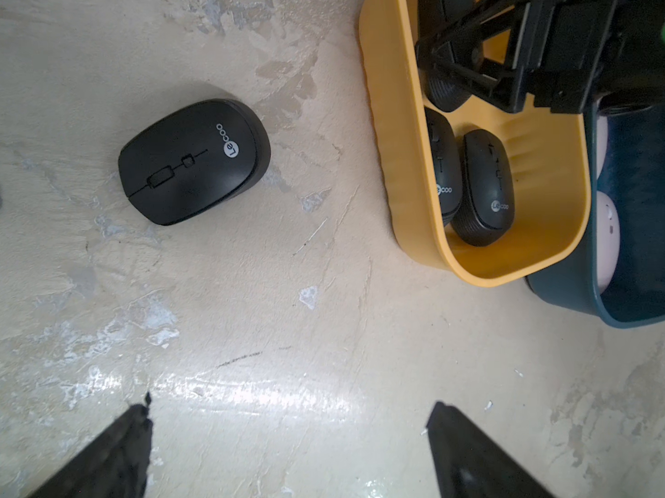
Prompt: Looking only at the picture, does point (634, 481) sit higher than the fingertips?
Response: no

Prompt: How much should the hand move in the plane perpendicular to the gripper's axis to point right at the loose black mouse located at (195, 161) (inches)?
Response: left by 2.4 inches, up by 1.9 inches

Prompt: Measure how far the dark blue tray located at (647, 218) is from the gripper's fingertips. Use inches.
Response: 17.0 inches

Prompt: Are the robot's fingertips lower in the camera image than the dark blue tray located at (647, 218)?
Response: yes

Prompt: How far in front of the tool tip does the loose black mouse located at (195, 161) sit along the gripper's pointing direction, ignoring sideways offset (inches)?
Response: 4.9 inches

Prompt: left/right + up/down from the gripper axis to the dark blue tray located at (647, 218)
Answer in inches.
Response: right by 14.3 inches, down by 1.2 inches

